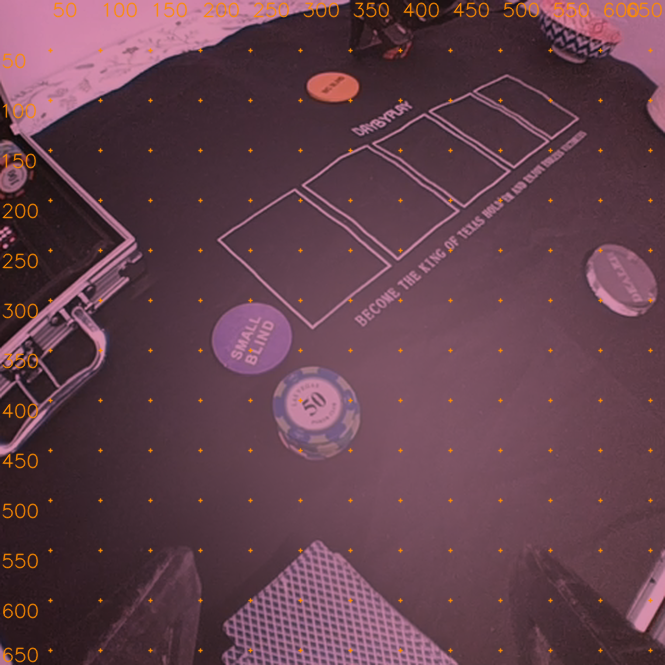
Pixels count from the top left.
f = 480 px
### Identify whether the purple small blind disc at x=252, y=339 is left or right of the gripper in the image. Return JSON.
{"result": "left"}

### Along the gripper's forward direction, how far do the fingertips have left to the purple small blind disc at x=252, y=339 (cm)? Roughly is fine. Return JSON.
{"result_cm": 18}

